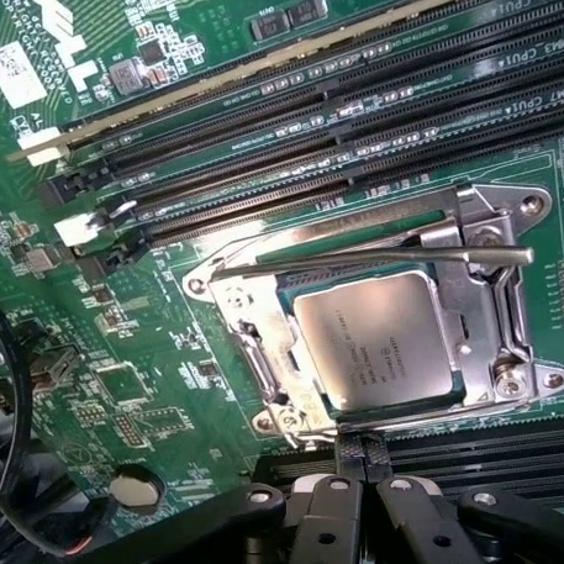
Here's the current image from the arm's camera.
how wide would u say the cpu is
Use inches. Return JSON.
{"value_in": 1.5}
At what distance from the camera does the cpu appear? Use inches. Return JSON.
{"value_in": 5.4}
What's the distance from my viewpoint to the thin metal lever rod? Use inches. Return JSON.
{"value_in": 4.9}
